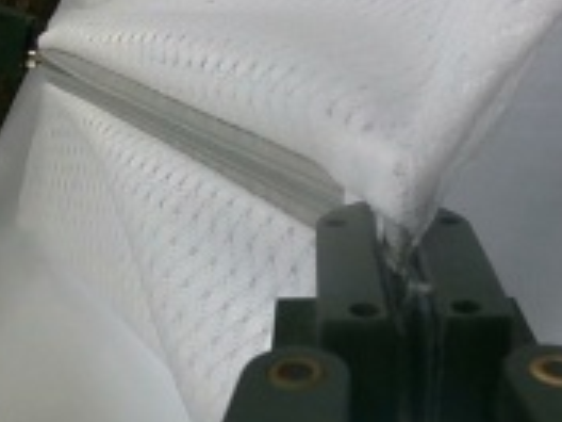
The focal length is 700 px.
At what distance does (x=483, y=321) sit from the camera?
0.073m

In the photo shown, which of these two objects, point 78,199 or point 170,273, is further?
point 78,199

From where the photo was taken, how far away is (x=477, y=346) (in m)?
0.074

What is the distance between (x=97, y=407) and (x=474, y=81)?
17.8 cm

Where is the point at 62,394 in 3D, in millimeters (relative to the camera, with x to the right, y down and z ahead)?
(-80, 68, 261)

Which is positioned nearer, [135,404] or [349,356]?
[349,356]

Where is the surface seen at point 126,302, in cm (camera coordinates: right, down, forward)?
(-5.4, 3.2, 24.7)

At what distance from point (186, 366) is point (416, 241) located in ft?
0.327

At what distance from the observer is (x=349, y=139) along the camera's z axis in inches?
5.73

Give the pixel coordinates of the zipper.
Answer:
(180, 126)

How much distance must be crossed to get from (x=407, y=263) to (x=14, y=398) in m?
0.242

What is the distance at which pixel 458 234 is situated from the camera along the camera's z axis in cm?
9.6

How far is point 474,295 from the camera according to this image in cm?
7.8

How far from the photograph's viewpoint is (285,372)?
71 millimetres

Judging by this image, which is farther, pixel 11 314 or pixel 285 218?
pixel 11 314

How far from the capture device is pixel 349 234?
99mm

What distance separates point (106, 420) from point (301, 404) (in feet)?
0.613

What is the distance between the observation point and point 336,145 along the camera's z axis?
15.0cm
